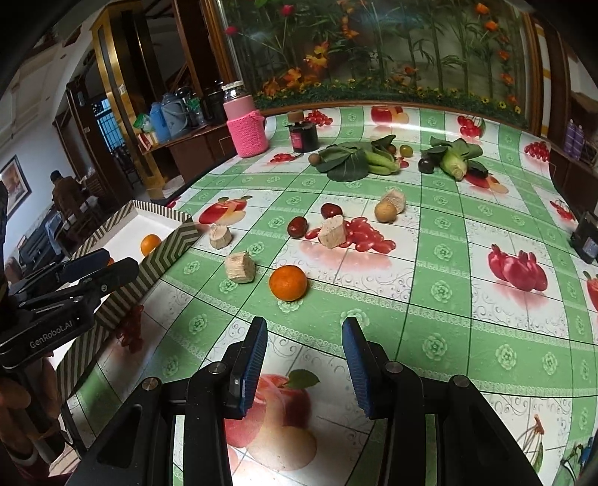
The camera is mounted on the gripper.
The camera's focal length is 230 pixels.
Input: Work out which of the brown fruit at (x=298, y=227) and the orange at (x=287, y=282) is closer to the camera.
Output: The orange is in front.
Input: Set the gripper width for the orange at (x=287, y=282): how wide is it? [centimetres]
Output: Something like 3.2 centimetres.
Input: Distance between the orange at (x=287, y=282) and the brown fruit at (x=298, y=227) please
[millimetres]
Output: Around 83 millimetres.
